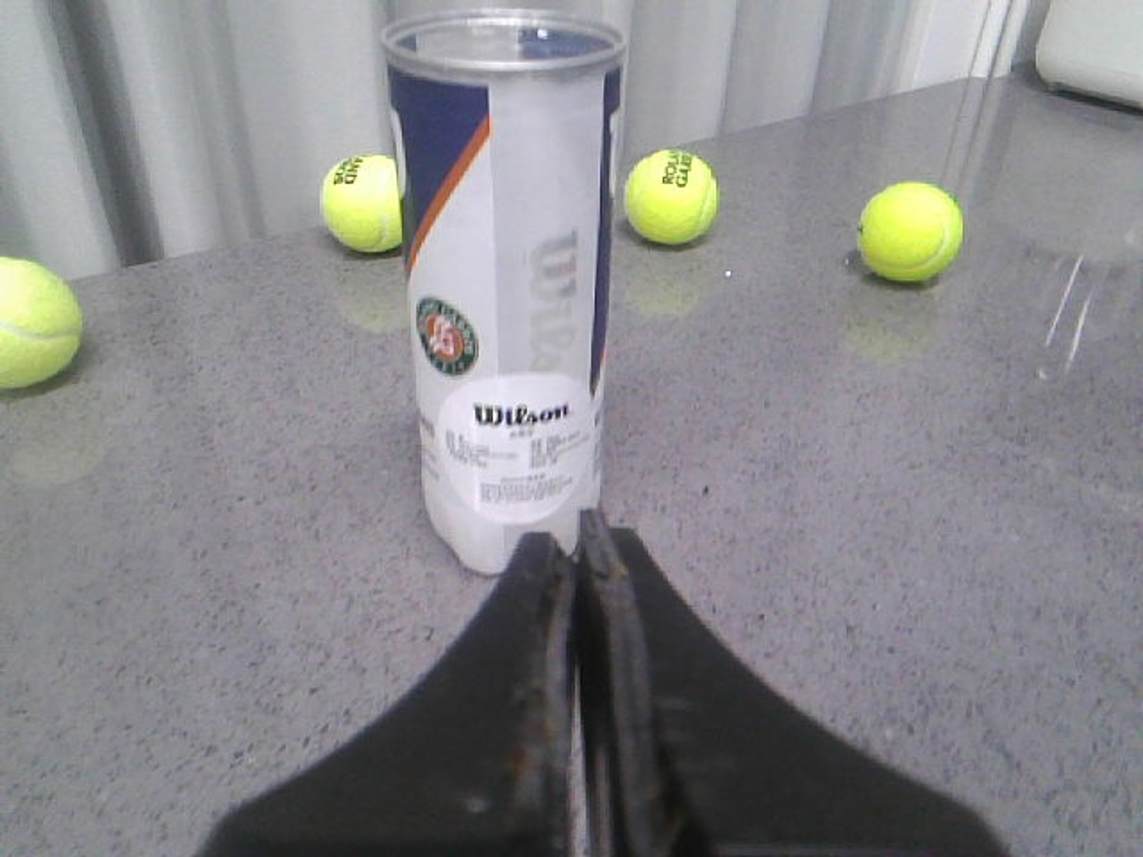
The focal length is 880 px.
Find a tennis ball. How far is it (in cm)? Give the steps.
Pixel: (41, 316)
Edges: (41, 266), (41, 381)
Size in the image = 381 − 266 = 115 px
True size ≈ 5.6 cm
Depth = focal length × true size ÷ size in the image = 880 × 5.6 ÷ 115 = 42.9 cm
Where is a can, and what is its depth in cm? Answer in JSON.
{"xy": [502, 93], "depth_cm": 24.2}
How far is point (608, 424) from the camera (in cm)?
44.8
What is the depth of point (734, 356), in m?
0.51
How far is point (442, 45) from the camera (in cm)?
28.0
